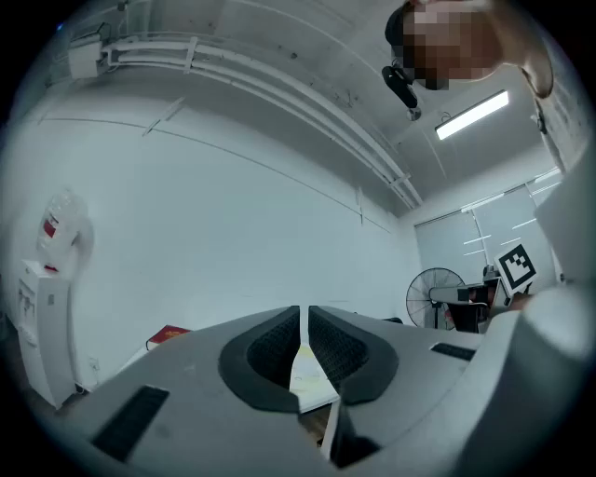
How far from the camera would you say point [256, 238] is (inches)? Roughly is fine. about 39 inches
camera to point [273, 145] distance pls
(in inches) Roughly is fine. about 53 inches
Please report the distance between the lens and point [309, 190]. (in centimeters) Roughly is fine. about 140 centimeters
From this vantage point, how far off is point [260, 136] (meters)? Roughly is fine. about 1.28 meters
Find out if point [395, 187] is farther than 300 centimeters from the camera no
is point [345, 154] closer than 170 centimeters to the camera no
